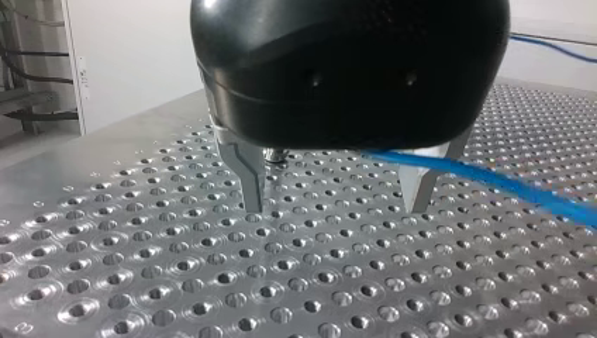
**Say the depth of the surface at 187,207.**
235 millimeters

**Which is the more faraway one, the surface at 204,320 or the surface at 371,245?**
the surface at 371,245

**Distance of the surface at 214,237 from the lens?**
213 millimeters

**Which is nearest the camera out of the surface at 33,154 and the surface at 41,242?**
the surface at 41,242

**Depth reading at the surface at 162,303?**
170 millimeters

